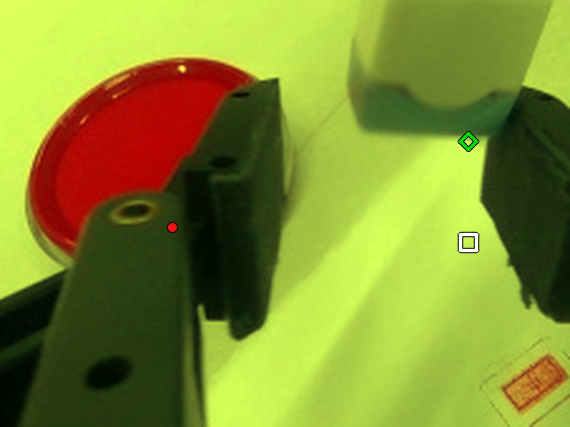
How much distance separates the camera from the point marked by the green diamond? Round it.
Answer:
approximately 16 centimetres
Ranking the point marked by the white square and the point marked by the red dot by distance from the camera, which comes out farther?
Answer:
the point marked by the white square
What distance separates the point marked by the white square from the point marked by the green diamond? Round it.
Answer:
approximately 4 centimetres
